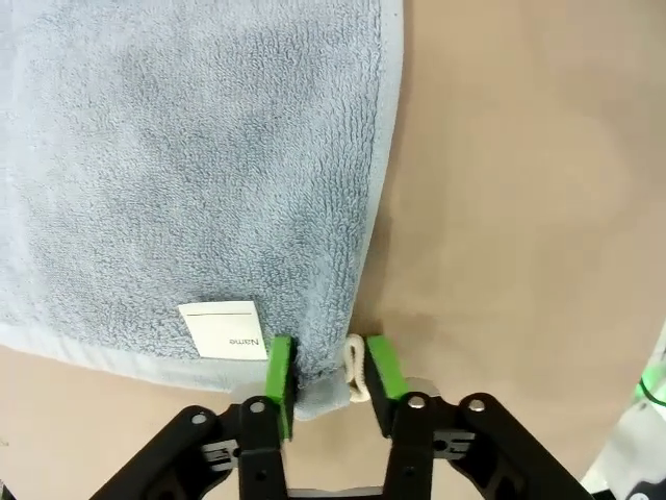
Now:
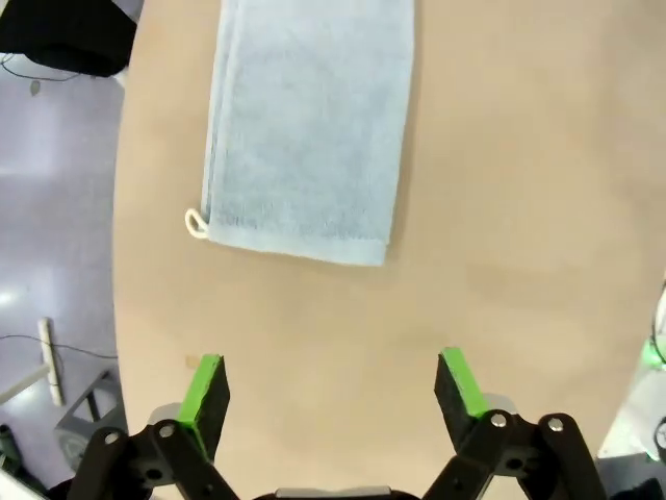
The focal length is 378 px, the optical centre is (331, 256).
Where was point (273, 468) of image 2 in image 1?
out of view
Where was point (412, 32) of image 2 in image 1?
out of view
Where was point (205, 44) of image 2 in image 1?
out of view
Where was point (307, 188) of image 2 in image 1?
out of view
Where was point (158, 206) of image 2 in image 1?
out of view
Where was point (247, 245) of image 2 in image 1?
out of view
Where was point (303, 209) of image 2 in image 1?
out of view
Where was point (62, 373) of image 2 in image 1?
hidden
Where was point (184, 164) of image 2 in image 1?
out of view
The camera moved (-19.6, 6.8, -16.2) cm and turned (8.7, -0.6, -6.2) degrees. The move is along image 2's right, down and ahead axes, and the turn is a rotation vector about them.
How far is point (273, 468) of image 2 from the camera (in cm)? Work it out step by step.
Same point in image 1: out of view, so can't triangulate
Depth by eye: about 38.8 cm
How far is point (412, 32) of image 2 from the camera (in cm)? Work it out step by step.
Same point in image 1: out of view, so can't triangulate
Depth by eye: about 28.1 cm
